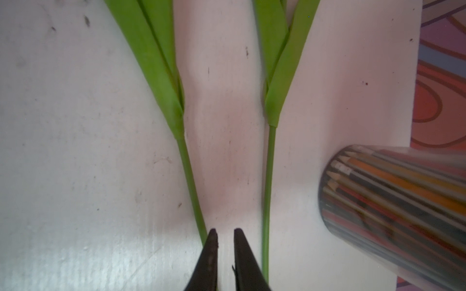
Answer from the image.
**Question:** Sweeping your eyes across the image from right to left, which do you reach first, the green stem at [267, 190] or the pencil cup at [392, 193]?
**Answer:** the pencil cup

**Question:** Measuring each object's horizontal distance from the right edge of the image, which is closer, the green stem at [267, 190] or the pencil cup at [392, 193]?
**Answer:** the pencil cup

